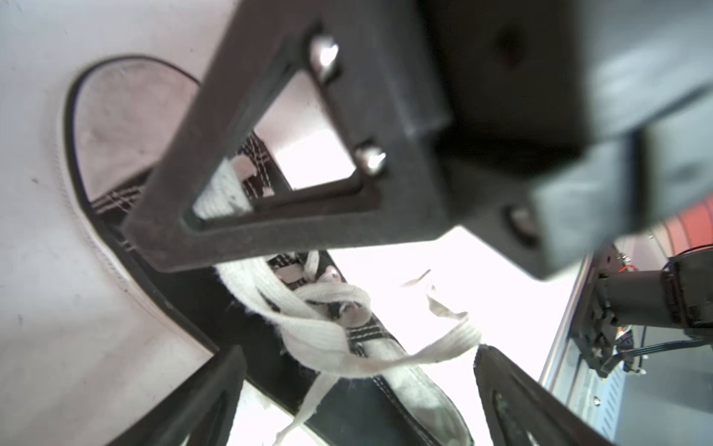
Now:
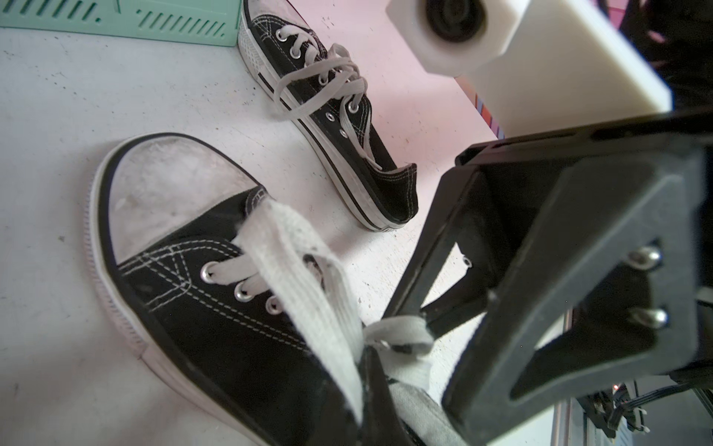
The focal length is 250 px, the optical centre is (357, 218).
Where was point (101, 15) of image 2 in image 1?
out of view
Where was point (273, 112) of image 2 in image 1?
hidden
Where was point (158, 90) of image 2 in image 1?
[115, 0]
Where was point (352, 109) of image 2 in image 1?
hidden
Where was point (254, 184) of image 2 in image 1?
hidden
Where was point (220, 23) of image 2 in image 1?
out of view
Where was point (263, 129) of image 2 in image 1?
hidden
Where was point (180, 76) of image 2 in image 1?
out of view
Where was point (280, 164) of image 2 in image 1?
hidden
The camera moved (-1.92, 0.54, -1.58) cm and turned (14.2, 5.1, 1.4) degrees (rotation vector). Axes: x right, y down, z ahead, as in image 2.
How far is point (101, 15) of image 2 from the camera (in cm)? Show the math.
Same point in image 1: out of view, so can't triangulate
Estimated depth ≈ 15.8 cm
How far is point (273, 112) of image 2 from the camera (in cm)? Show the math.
Same point in image 1: hidden, so can't triangulate
Estimated depth ≈ 22.1 cm
